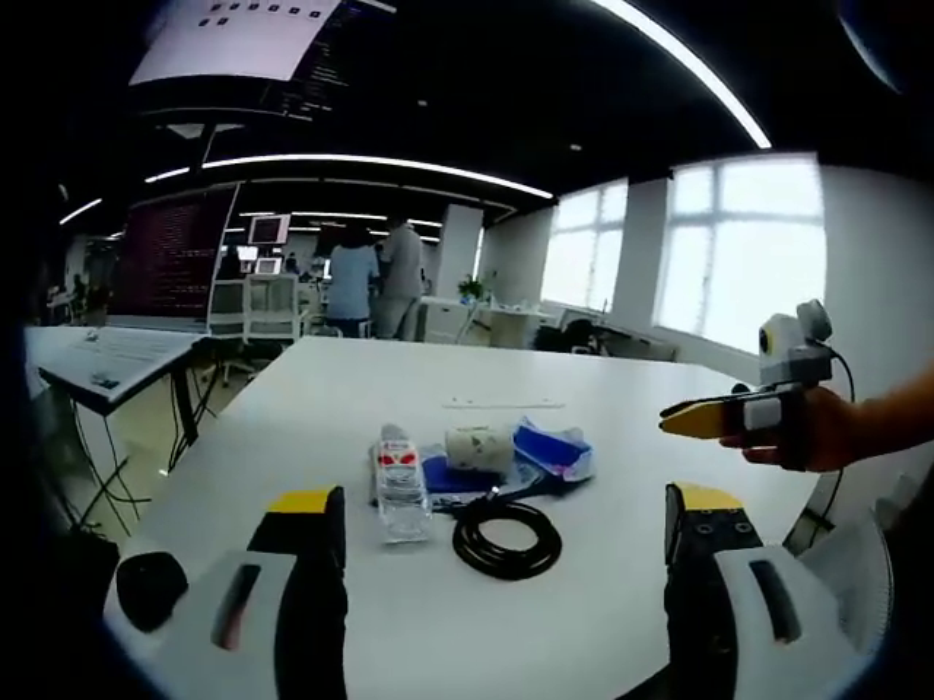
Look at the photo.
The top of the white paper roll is 7.1 centimeters above the table.
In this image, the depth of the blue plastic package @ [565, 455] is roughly 41.9 centimeters.
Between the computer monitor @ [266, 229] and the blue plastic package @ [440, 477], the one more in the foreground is the blue plastic package.
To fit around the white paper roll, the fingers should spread 5.6 centimeters.
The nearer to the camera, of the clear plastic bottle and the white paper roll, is the clear plastic bottle.
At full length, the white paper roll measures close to 8.6 centimeters.
